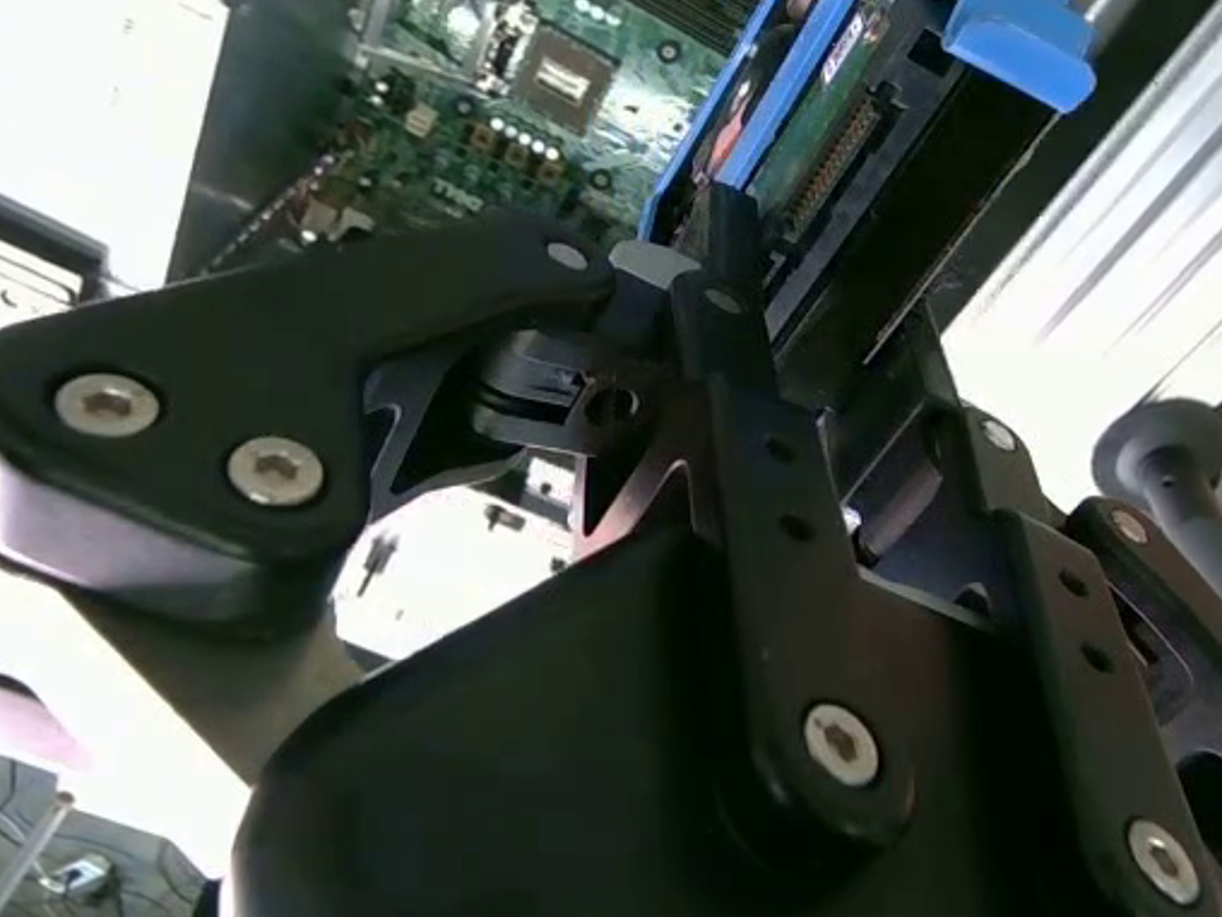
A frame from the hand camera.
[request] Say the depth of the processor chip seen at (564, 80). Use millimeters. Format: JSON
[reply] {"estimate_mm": 452}
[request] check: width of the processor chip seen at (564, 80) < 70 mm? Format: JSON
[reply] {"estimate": true}
